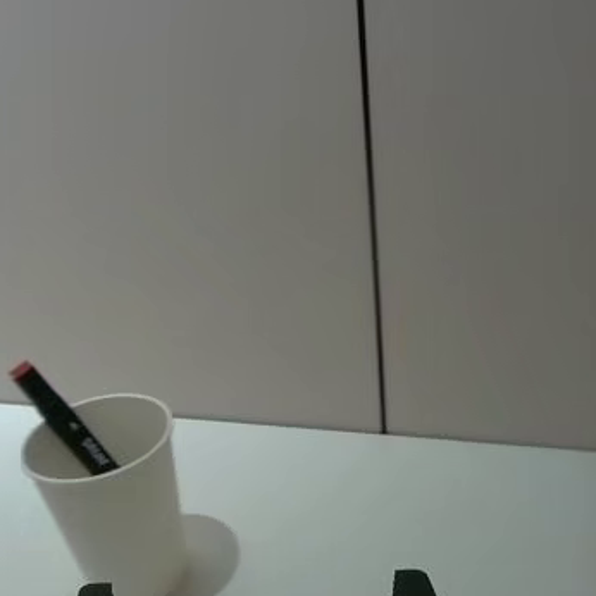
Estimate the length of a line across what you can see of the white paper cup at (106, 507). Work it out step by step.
Physical span ≈ 7.3 cm
Edge pixels: (62, 533), (174, 469)
Apparent span = sqrt((174 - 62)^2 + (533 - 469)^2) = 129 px
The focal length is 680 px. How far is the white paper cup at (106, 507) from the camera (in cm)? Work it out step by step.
Distance from the camera = focal length * physical span / apparent span = 680 * 7.3 / 129 = 38.5 cm
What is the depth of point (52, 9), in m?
0.443
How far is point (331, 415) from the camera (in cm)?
54.9
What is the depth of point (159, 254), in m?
0.522
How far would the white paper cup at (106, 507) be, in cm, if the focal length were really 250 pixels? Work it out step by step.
Distance from the camera = focal length * physical span / apparent span = 250 * 7.3 / 129 = 14.1 cm
